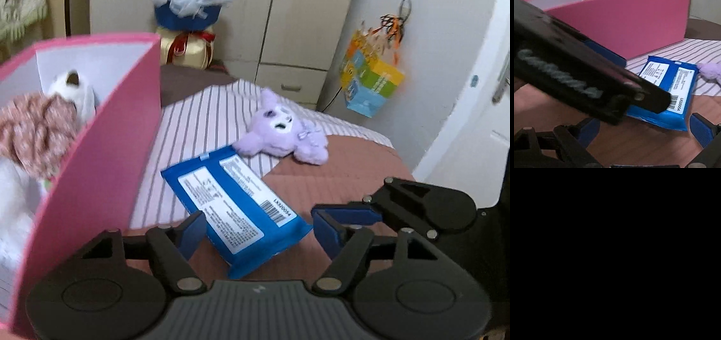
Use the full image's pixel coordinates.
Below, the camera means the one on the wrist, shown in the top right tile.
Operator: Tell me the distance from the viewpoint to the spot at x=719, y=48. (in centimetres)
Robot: 29.3 centimetres
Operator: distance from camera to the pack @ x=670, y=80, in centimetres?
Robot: 21.3 centimetres
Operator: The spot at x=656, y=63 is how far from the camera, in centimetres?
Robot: 25.0 centimetres
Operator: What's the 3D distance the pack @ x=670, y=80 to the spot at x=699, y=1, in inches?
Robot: 34.8 inches
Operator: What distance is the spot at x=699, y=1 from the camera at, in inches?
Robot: 33.4 inches
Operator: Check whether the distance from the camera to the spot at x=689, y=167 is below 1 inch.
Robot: no
